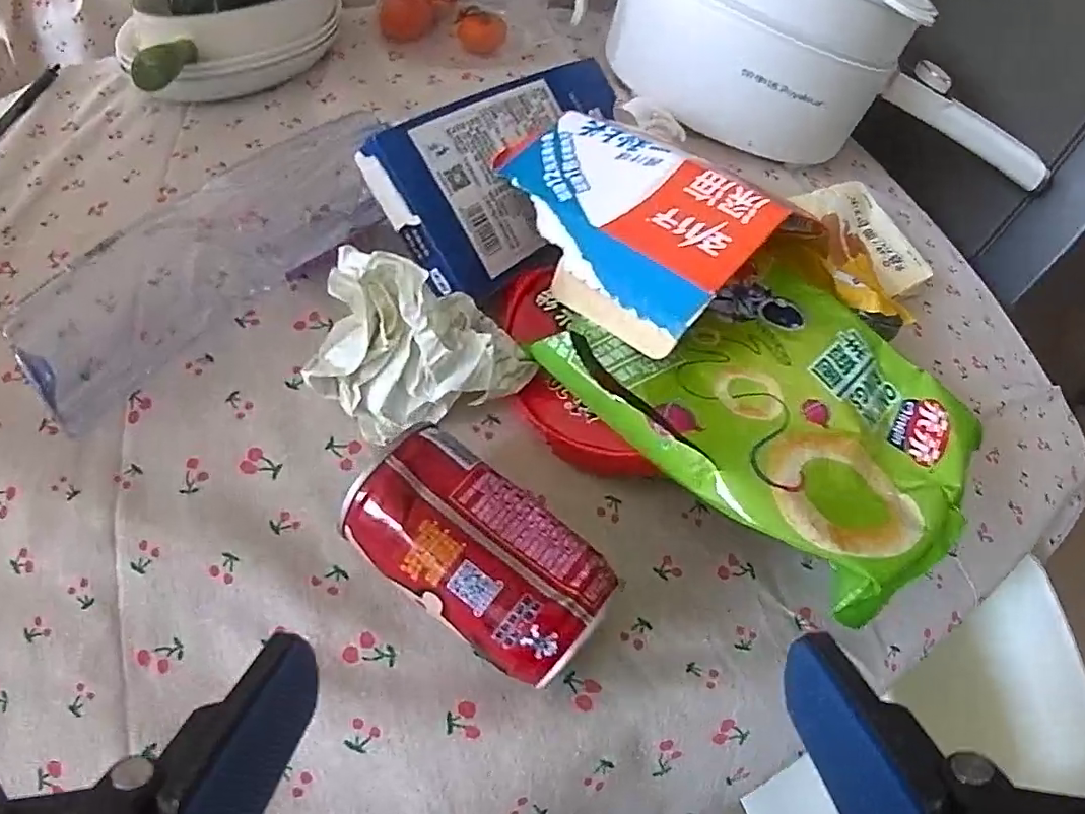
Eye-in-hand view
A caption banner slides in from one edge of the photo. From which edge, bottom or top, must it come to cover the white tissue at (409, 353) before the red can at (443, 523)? top
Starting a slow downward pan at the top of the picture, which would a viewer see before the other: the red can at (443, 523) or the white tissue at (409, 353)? the white tissue
